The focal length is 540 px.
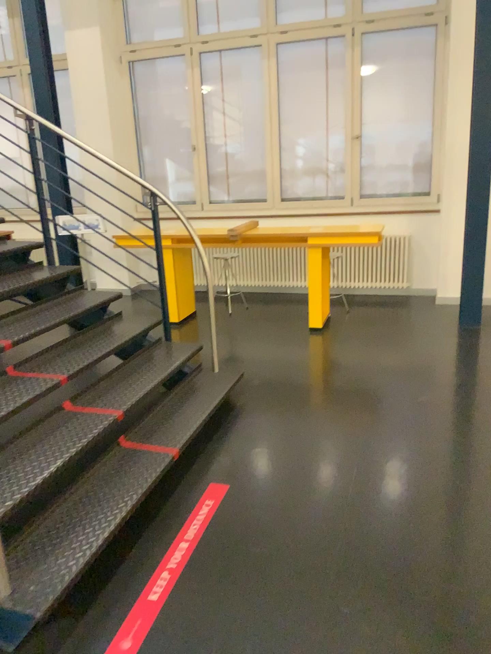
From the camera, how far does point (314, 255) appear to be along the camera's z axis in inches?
186

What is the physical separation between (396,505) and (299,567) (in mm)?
567

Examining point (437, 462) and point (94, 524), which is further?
point (437, 462)

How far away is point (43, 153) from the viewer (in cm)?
375

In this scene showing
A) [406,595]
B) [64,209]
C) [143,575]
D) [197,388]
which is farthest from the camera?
[64,209]

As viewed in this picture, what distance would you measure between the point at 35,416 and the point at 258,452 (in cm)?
113

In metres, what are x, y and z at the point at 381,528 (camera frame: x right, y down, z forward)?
(0.56, 0.86, 2.22)

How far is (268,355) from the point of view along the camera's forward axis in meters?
4.27

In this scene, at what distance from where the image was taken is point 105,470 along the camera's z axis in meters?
2.47

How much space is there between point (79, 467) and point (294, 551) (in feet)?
3.37

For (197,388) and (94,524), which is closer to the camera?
(94,524)

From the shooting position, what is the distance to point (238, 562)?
209 cm

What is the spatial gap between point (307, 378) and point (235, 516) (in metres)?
1.60

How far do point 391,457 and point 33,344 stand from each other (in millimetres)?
1986

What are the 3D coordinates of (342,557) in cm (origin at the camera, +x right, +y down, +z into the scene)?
(38, 91, 208)

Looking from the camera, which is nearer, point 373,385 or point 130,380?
point 130,380

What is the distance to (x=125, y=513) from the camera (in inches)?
85.2

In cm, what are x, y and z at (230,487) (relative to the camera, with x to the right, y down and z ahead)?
(-7, 80, 258)

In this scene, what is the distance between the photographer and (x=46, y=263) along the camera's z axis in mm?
3742

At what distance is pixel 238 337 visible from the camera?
185 inches

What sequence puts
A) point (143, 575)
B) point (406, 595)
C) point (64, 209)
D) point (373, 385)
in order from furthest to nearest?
1. point (64, 209)
2. point (373, 385)
3. point (143, 575)
4. point (406, 595)

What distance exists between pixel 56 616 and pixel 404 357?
2.98 m

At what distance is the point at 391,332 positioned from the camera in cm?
468
